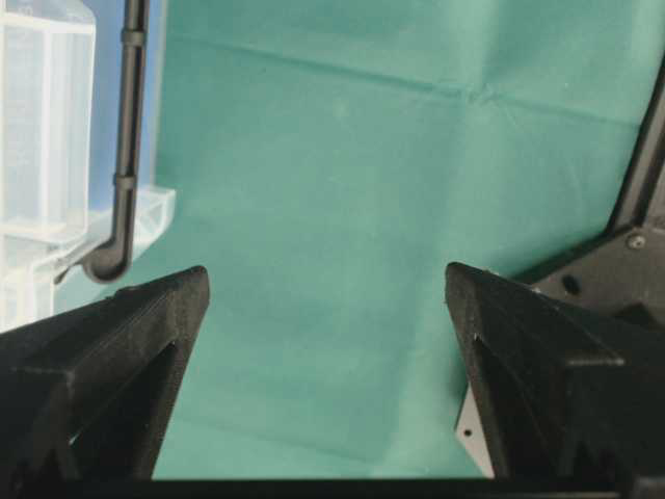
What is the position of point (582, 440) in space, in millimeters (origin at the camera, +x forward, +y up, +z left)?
(92, -25, -35)

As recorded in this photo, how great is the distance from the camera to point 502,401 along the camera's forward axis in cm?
12.9

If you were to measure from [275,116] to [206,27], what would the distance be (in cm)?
5.9

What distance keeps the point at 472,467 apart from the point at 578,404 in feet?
1.181

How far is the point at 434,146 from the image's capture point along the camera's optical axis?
0.368 m

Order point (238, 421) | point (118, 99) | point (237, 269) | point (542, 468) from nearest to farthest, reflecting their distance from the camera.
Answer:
1. point (542, 468)
2. point (118, 99)
3. point (237, 269)
4. point (238, 421)

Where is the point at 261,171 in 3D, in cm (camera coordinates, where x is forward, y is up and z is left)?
(38.5, 4.9, 3.8)

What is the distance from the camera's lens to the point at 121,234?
11.67 inches

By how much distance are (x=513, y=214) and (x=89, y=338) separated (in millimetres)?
308

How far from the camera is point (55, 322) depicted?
109mm

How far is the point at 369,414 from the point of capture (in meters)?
0.429

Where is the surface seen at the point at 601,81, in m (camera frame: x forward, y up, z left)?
(0.346, 0.090, -0.140)

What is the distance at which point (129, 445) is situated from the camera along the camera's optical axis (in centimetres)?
11.9

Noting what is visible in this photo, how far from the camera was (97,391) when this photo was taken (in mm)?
97

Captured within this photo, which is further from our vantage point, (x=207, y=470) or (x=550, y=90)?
(x=207, y=470)

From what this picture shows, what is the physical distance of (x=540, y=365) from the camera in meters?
0.107

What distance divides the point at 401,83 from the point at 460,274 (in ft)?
0.755

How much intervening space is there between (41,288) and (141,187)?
144 mm

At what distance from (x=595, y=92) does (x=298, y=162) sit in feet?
0.529

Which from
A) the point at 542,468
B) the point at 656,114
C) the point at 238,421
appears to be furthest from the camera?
the point at 238,421

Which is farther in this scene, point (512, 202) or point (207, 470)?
point (207, 470)

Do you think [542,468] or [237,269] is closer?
[542,468]

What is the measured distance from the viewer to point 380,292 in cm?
40.1
